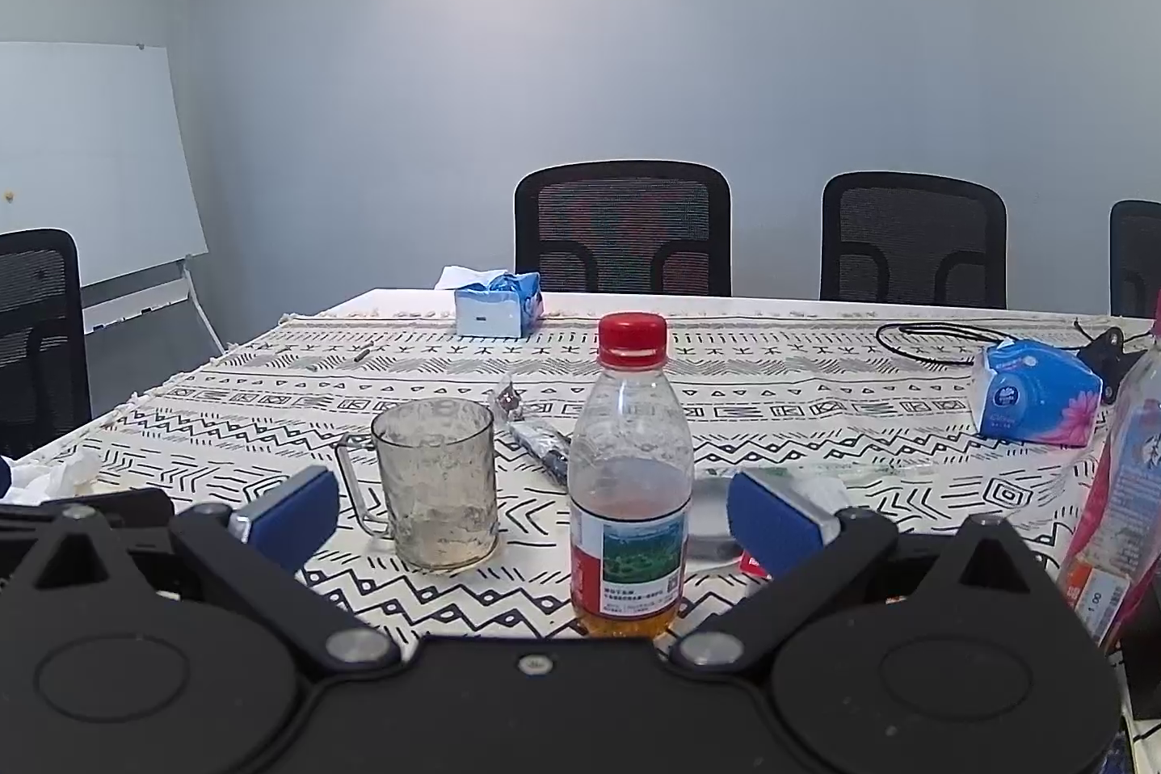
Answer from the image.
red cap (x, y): <632, 339>
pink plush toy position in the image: no pink plush toy visible
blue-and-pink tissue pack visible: true
